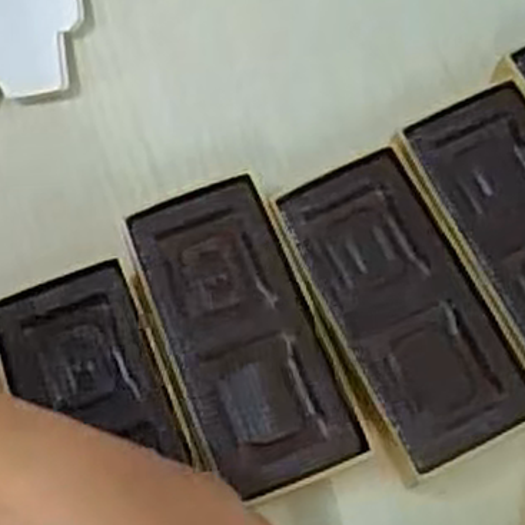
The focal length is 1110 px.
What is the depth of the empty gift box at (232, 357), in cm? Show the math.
Opposite edges: (178, 196), (302, 485)
Actual size ~ 11.8 cm
Apparent size = sqrt((302 - 178)**2 + (485 - 196)**2) = 314 px
Depth = focal length * actual size / apparent size = 1110 * 11.8 / 314 = 41.7 cm
